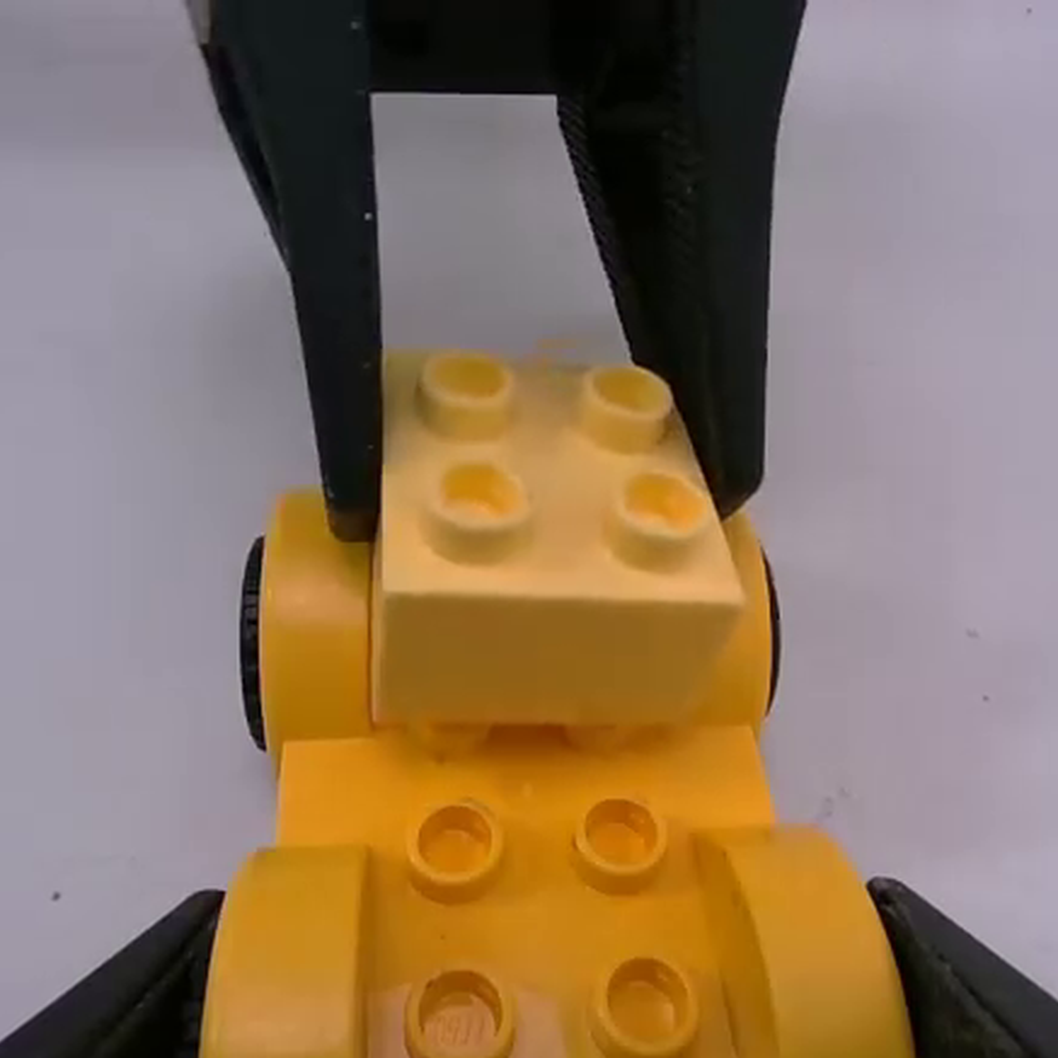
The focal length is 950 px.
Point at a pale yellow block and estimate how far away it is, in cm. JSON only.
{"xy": [550, 570], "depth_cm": 8.4}
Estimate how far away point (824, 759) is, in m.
0.127
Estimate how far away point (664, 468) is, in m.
0.095
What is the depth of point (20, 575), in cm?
14.0
